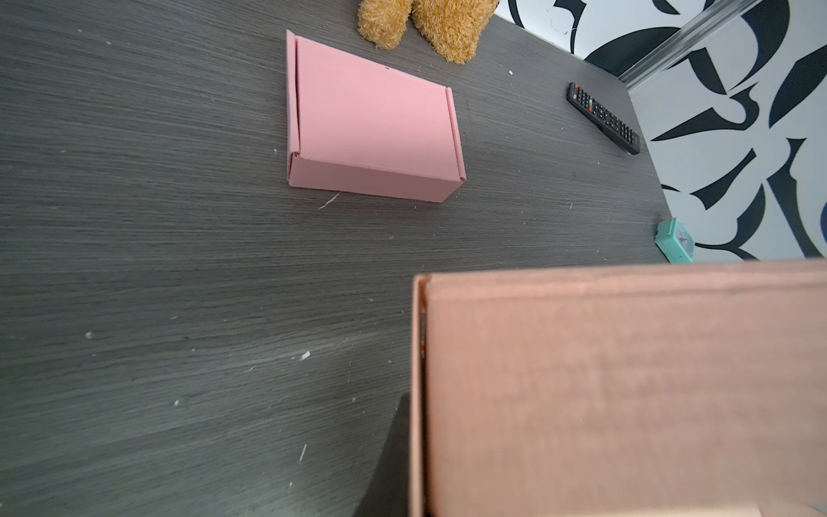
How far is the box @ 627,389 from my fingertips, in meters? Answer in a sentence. The distance separating the box @ 627,389 from the fingertips is 0.063 m.
